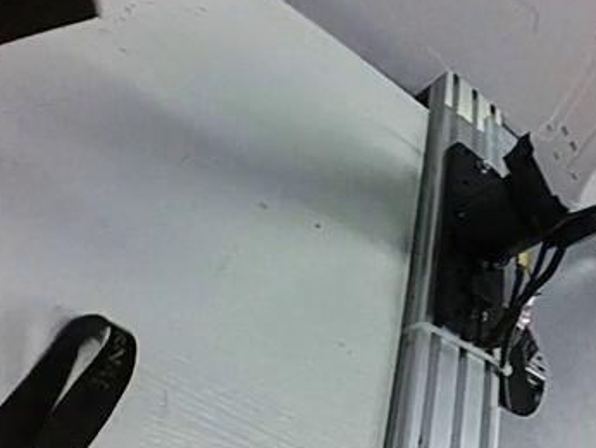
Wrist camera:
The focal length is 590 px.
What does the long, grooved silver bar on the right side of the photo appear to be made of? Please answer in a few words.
Metal, probably aluminium
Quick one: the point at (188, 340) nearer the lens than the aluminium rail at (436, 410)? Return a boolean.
True
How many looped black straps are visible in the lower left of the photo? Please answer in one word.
One
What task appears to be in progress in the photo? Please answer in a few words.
Unclear; possibly handling a black strap
